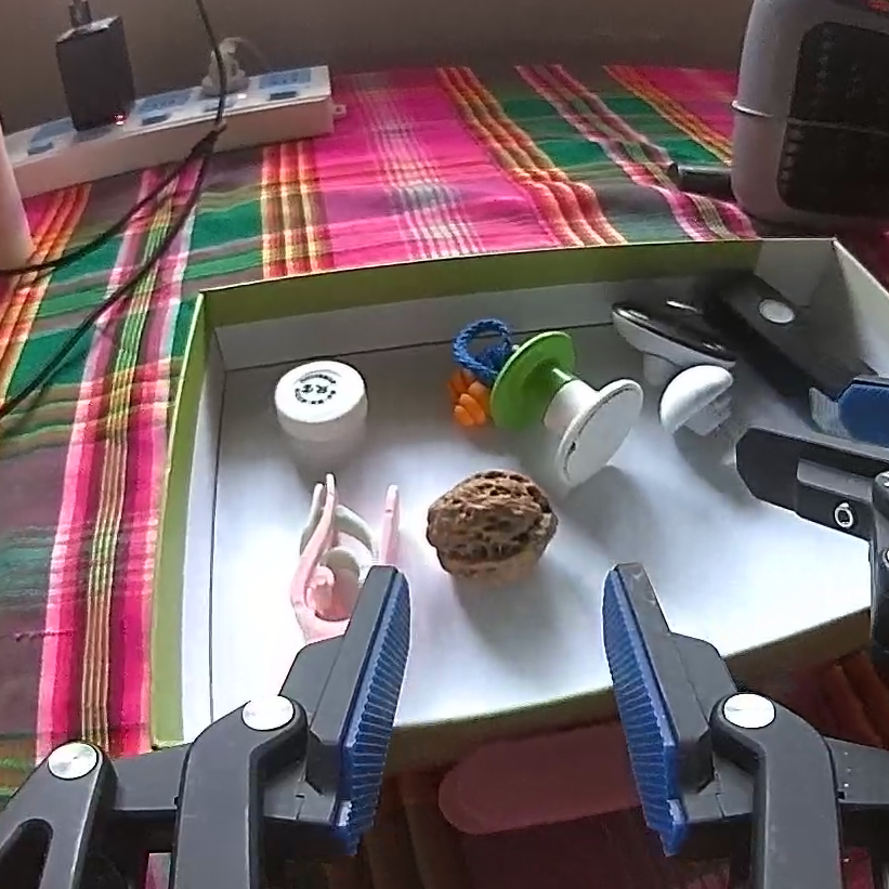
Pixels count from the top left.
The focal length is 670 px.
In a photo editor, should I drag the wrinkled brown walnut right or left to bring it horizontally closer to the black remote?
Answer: right
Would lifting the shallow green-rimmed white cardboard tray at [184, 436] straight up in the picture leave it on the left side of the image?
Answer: yes
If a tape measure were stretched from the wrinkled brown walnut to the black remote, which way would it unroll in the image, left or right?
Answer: right
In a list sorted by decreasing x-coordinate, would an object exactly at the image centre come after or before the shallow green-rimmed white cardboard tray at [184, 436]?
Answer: before
